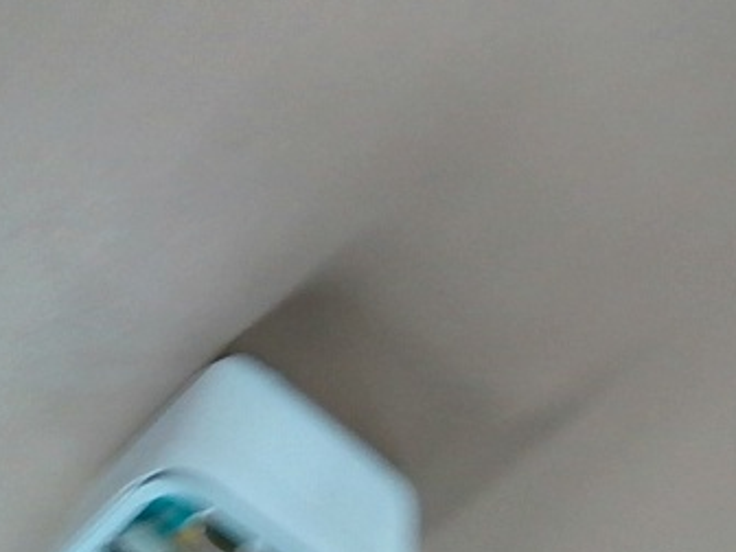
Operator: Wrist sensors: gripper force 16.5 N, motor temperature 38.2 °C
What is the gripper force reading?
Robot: 16.5 N
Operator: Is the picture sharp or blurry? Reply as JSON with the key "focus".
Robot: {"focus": "blurry"}
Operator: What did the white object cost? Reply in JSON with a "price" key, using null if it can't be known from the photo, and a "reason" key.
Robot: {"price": null, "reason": "The photo doesn't show what it cost."}
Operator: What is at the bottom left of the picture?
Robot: A white object with rounded corners
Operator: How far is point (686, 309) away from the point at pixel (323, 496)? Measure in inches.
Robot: 8.2
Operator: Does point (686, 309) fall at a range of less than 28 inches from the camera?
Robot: yes
